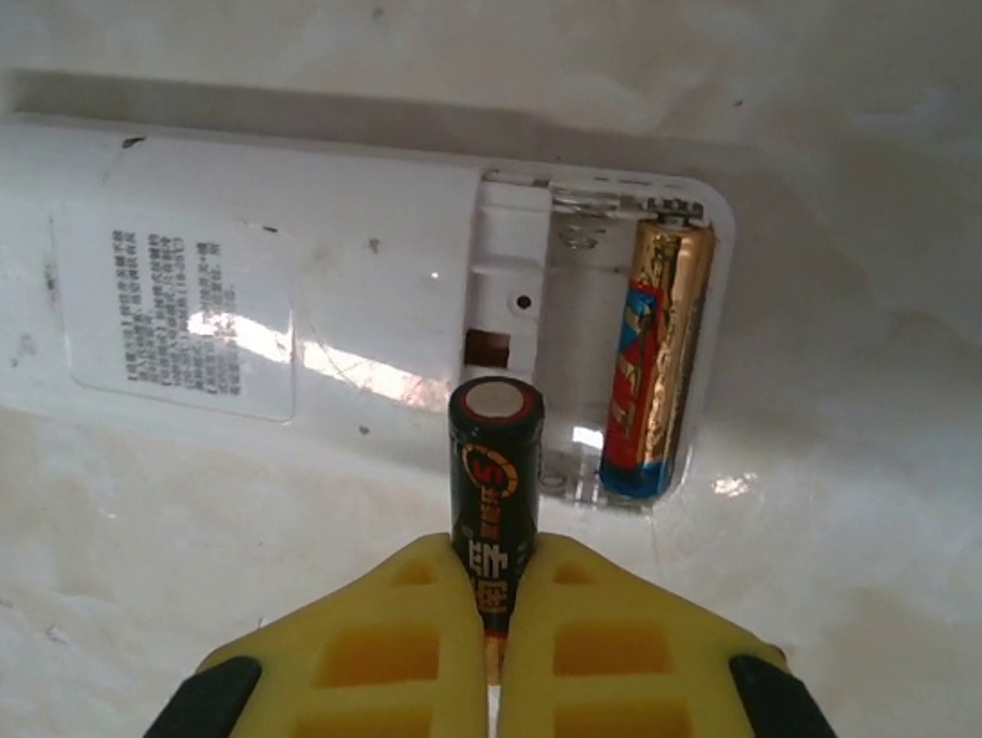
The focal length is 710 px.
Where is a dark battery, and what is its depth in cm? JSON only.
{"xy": [497, 486], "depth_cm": 7.9}
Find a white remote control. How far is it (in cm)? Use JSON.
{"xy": [263, 297], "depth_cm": 10.6}
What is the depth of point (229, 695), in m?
0.058
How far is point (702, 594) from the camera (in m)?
0.127
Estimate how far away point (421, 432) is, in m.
0.108
